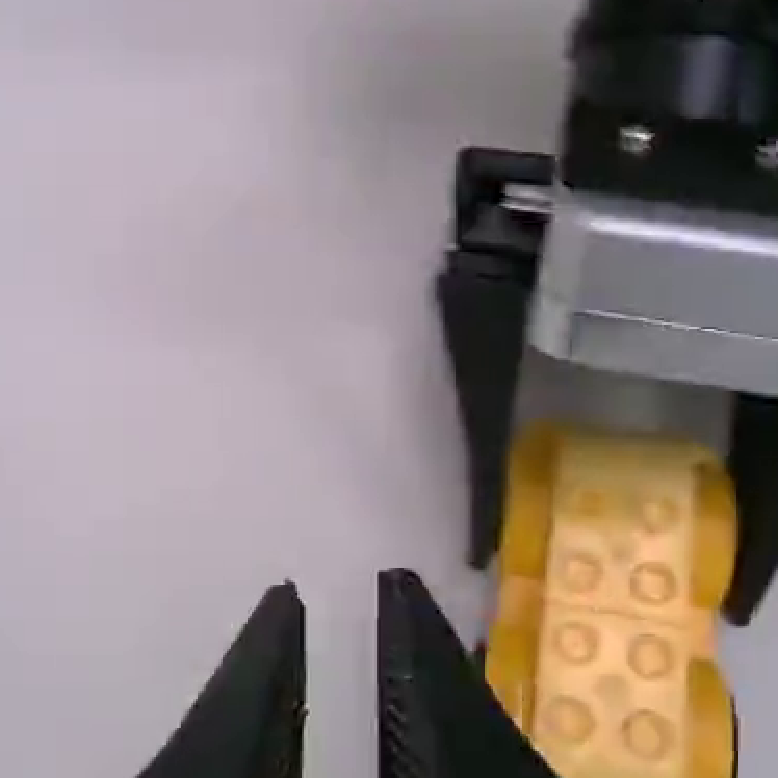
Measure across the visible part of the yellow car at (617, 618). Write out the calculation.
True size ≈ 5.1 cm
Edges: (494, 618), (718, 618)
Size in the image = 718 - 494 = 224 px
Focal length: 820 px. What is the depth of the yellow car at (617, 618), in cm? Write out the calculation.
Distance from the camera = focal length × true size / size in the image = 820 × 5.1 / 224 = 18.7 cm
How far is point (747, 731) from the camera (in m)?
0.203
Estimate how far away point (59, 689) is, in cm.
22.9
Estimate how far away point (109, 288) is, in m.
0.274
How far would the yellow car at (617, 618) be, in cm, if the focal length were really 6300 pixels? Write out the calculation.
Distance from the camera = focal length × true size / size in the image = 6300 × 5.1 / 224 = 143.4 cm
